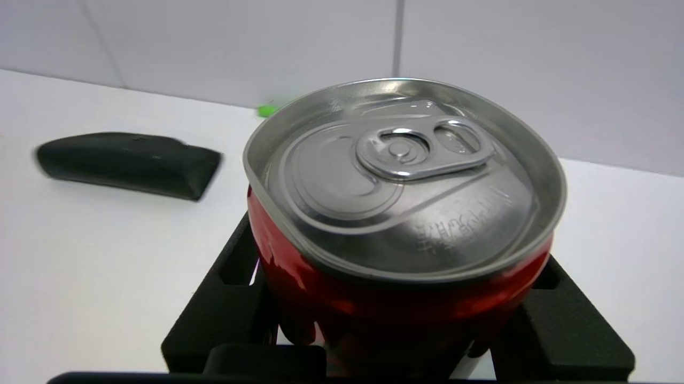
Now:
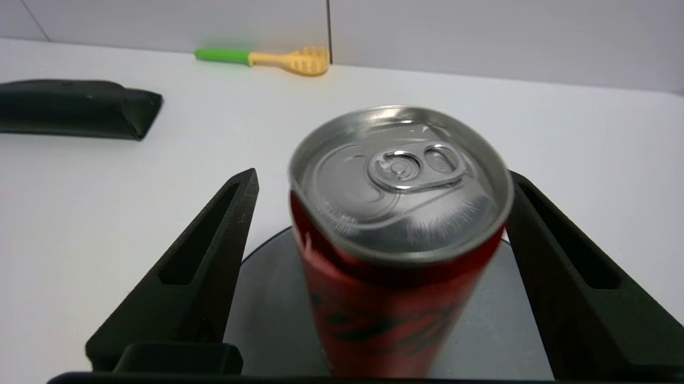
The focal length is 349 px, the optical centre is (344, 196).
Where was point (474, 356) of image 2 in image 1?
out of view
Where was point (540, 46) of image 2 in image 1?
[621, 128]
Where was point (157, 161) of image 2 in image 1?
[211, 225]
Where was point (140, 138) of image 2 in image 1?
[196, 200]
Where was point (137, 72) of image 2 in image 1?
[199, 125]
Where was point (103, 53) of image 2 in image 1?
[171, 103]
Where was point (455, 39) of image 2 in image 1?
[524, 115]
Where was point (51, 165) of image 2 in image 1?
[111, 220]
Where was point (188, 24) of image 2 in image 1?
[252, 83]
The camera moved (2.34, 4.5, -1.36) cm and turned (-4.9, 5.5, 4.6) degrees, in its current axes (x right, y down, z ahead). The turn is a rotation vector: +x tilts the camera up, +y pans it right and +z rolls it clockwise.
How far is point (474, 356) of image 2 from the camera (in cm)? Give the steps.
Match in image 1: out of view, so can't triangulate
Depth by eye ≈ 19.8 cm
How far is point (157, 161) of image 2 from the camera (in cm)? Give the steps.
Match in image 1: (211, 225)
Lens distortion: small
Without the rotation = (211, 225) rotated by (4.9, -5.5, -4.6) degrees = (174, 208)
Parallax in y = 208 − 161 = 47 px
Pixels from centre = 208 − 196 = 12 px
Depth = (focal length × move down − pixels from centre × move ahead) ÷ parallax = (349 × 4.5 − 12 × (-1.36)) ÷ 47 = (1570.5 − (-16.32)) ÷ 47 = 1586.82 ÷ 47 = 33.8 cm
